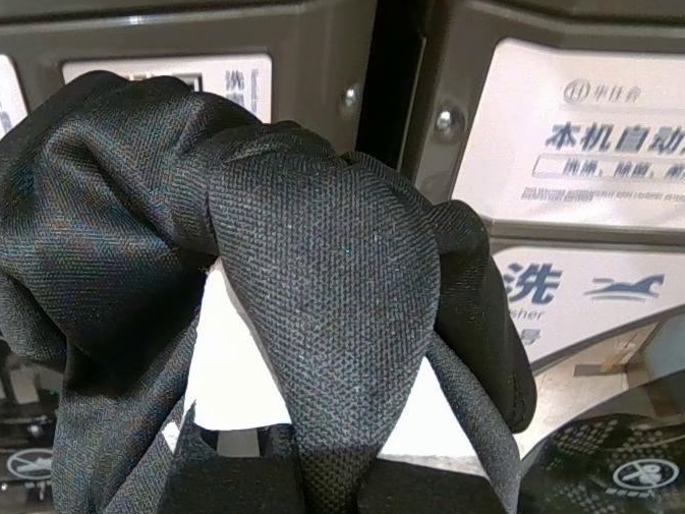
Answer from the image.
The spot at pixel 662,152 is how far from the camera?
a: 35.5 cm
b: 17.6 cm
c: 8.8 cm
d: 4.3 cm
a
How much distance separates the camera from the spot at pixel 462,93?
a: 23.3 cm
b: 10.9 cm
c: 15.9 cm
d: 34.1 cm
d
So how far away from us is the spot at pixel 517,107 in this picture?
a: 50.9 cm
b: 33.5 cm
b
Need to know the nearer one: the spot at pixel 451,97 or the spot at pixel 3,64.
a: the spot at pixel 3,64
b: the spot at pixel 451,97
a
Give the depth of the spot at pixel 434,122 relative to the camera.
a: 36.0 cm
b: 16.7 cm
a
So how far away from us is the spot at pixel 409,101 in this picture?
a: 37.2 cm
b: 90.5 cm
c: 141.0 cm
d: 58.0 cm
a
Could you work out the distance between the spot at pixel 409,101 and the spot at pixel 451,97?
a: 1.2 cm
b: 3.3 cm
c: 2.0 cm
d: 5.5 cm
b
